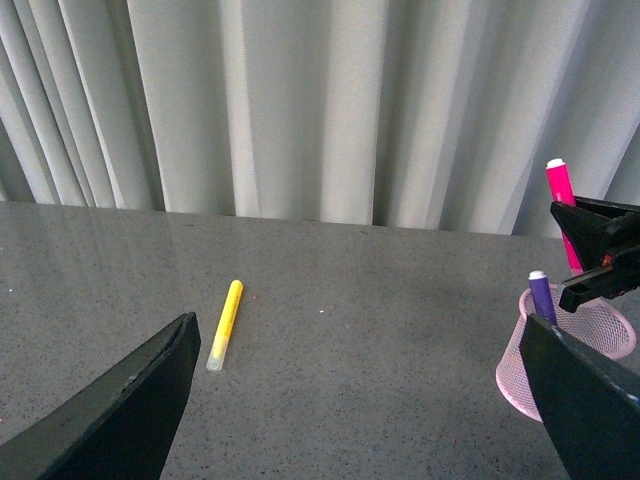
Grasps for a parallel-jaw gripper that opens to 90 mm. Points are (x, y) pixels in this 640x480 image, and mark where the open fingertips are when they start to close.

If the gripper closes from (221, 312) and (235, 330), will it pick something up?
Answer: No

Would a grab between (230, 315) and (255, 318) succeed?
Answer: No

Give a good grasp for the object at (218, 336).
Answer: [[213, 320], [244, 322]]

